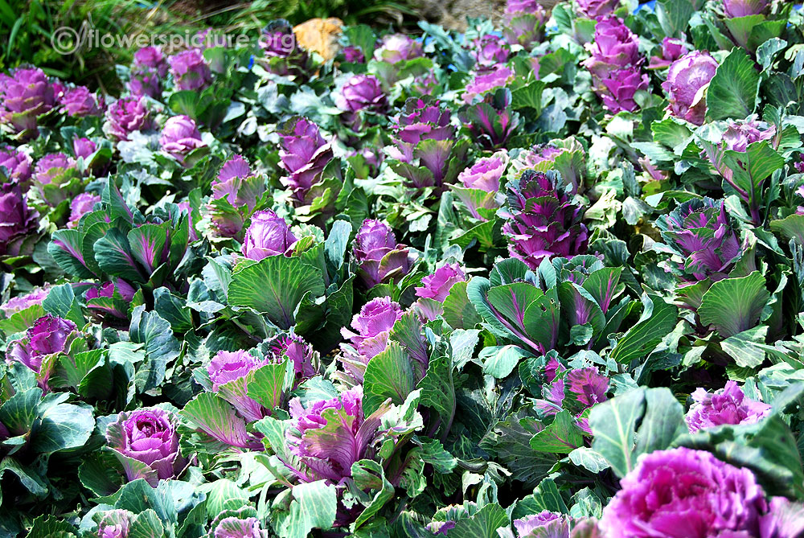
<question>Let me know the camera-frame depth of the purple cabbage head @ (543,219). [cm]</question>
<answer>I'd say 146.4 centimeters.</answer>
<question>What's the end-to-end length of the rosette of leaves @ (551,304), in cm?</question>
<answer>I make the rosette of leaves @ (551,304) about 27.4 centimeters.</answer>
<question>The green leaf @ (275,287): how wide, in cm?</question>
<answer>About 13.8 centimeters, judging by the image.</answer>
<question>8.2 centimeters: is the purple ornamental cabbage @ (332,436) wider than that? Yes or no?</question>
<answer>yes</answer>
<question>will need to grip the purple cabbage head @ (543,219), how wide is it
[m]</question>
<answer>roughly 0.132 meters</answer>
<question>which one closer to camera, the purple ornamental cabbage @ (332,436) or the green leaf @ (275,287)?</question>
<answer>The purple ornamental cabbage is closer.</answer>
